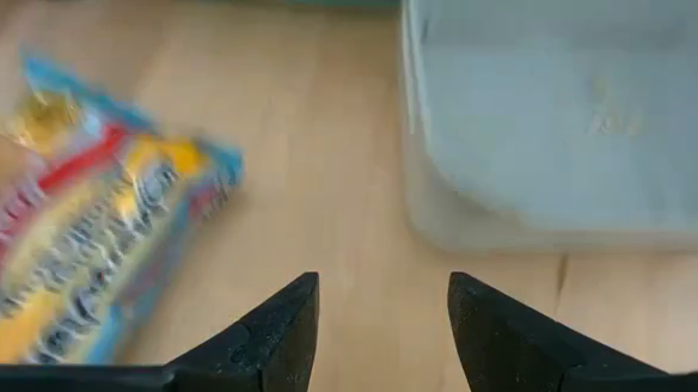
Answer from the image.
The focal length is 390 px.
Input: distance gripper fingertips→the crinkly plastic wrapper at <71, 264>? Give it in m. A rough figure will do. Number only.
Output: 0.13
